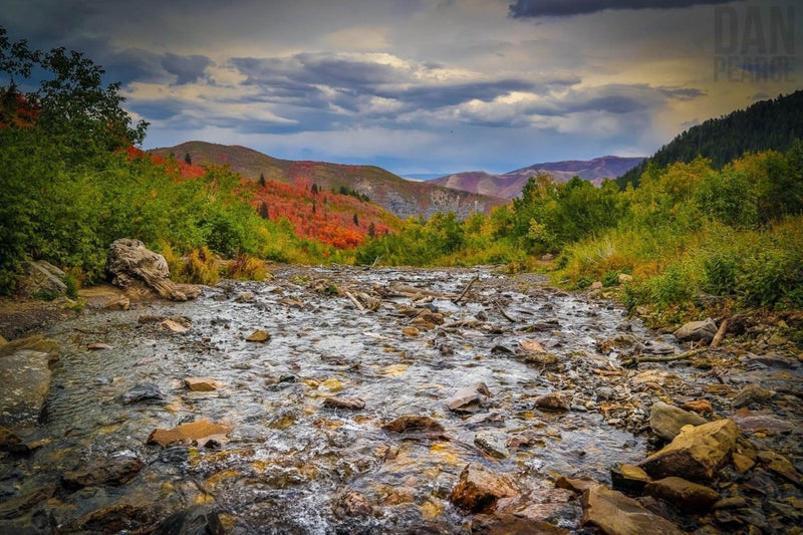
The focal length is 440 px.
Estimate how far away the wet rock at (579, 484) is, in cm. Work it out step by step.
Endpoints: (556, 479), (599, 483)
True size ≈ 32.3 cm
Size in the image = √((599 - 556)² + (483 - 479)²) = 43 px
Distance from the camera = focal length · true size / size in the image = 440 · 32.3 / 43 = 330.5 cm
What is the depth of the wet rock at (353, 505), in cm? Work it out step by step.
Endpoints: (333, 506), (373, 507)
True size ≈ 27.8 cm
Size in the image = √((373 - 333)² + (507 - 506)²) = 40 px
Distance from the camera = focal length · true size / size in the image = 440 · 27.8 / 40 = 305.8 cm
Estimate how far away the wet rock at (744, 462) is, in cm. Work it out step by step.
Endpoints: (731, 462), (755, 462)
True size ≈ 18.2 cm
Size in the image = 755 - 731 = 24 px
Distance from the camera = focal length · true size / size in the image = 440 · 18.2 / 24 = 333.7 cm
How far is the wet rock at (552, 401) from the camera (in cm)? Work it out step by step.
Endpoints: (534, 402), (570, 402)
True size ≈ 39.4 cm
Size in the image = 570 - 534 = 36 px
Distance from the camera = focal length · true size / size in the image = 440 · 39.4 / 36 = 481.6 cm
